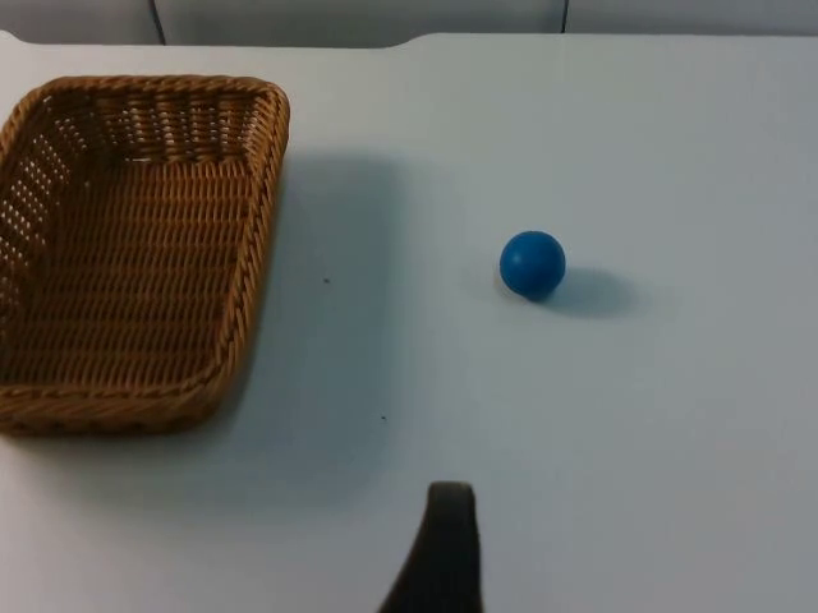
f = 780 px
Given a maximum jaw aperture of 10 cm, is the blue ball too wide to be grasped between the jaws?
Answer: Nope
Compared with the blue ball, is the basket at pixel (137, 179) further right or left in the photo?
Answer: Left
